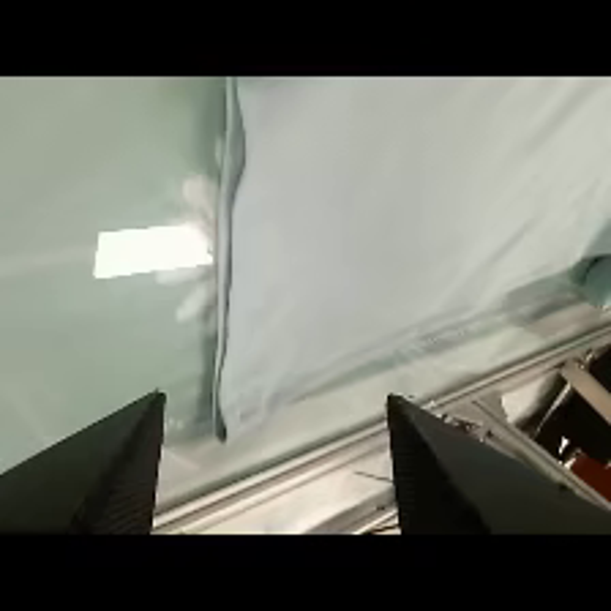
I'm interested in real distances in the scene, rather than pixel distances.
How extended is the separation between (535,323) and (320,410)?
0.249 metres

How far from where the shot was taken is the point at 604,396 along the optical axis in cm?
67.3

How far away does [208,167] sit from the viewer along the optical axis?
253mm

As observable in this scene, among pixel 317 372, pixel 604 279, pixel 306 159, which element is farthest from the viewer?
pixel 604 279

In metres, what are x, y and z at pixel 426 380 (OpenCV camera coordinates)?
(0.109, 0.049, 0.502)

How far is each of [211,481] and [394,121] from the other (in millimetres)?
232

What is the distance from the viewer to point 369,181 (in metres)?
0.315

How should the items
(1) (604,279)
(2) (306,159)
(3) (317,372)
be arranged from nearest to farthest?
(2) (306,159) < (3) (317,372) < (1) (604,279)

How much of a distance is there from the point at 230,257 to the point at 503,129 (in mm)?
178

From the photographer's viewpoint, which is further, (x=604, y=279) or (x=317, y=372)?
(x=604, y=279)

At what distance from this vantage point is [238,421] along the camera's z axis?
371mm

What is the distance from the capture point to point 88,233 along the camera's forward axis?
238mm

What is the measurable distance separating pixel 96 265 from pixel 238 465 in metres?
0.196

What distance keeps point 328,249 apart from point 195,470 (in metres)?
0.151

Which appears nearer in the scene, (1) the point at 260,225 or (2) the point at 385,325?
(1) the point at 260,225

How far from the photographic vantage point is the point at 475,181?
0.373m

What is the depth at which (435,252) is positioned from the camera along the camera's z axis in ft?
1.284

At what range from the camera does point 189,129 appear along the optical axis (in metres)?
0.238

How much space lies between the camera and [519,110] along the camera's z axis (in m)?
0.359

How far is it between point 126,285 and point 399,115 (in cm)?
14.6

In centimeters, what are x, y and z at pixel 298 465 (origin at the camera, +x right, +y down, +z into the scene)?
(1.0, 10.3, 45.2)

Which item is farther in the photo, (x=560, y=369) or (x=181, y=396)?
(x=560, y=369)

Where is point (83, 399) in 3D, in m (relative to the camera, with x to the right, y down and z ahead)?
(-0.088, 0.037, 0.286)
